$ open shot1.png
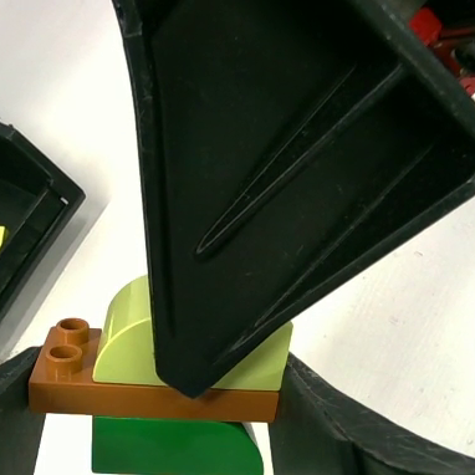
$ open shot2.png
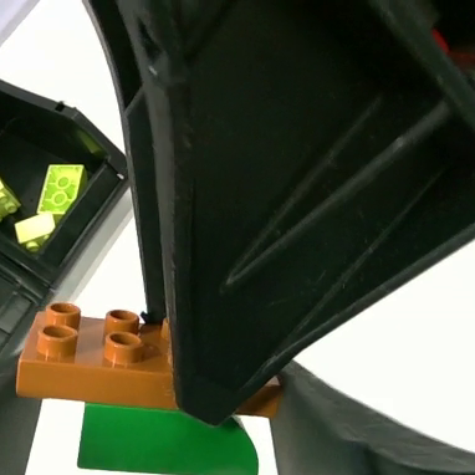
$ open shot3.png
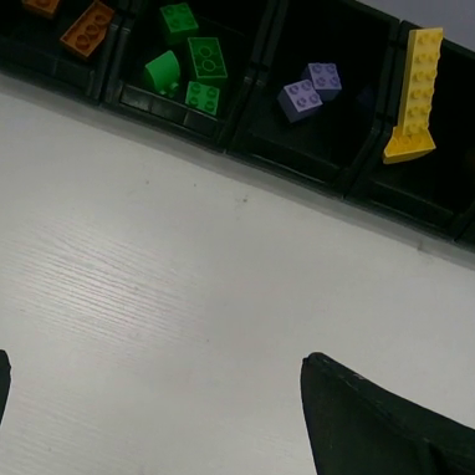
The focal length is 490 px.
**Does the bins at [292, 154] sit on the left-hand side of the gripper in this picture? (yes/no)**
No

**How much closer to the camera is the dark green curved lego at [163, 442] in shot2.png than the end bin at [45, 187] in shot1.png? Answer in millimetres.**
221

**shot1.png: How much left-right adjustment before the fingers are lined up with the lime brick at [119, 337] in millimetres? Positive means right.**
-6

